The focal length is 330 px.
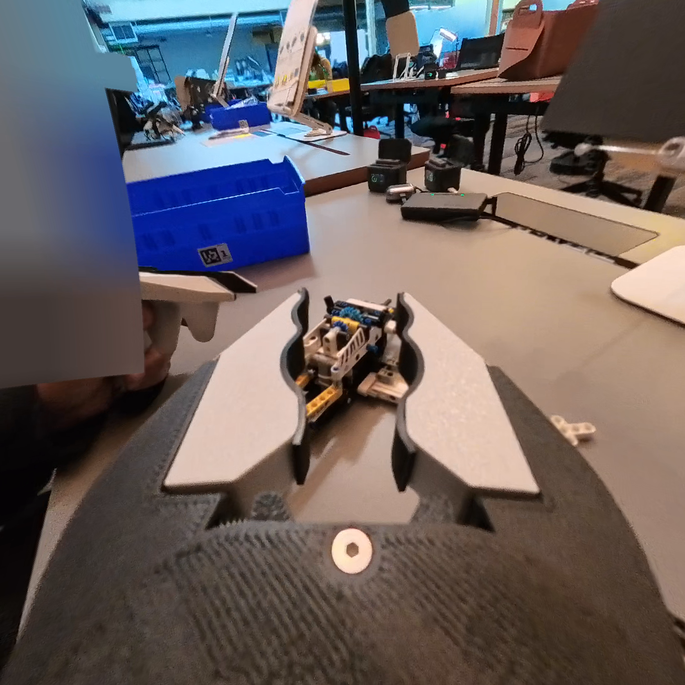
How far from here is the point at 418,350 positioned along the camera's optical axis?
0.098 m

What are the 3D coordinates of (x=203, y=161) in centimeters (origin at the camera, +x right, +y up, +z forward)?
(-44.5, 59.0, 104.6)

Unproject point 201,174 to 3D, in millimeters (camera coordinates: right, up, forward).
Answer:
(-245, 295, 567)

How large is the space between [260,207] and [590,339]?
0.401 meters

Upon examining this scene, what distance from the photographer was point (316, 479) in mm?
231

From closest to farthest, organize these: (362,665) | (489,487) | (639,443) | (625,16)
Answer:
(362,665)
(489,487)
(639,443)
(625,16)

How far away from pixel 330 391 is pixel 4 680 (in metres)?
0.202

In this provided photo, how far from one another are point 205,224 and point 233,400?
1.359 ft

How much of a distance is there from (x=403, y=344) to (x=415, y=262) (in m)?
0.360

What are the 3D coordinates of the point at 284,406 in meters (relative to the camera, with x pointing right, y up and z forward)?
(-0.014, -0.015, 0.081)

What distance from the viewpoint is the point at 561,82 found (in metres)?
0.312

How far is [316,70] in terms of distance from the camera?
13.273 ft

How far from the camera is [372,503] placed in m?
0.214

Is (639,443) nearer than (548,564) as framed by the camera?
No

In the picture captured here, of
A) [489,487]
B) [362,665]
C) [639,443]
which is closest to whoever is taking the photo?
[362,665]

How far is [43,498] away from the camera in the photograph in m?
0.349

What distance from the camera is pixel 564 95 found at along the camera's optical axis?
310 mm

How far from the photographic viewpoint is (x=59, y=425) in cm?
28.0

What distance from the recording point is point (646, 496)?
19.3 cm

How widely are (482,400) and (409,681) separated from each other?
54 millimetres

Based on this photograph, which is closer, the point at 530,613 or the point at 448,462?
the point at 530,613

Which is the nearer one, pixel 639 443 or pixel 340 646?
pixel 340 646

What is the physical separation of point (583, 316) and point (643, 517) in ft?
0.625
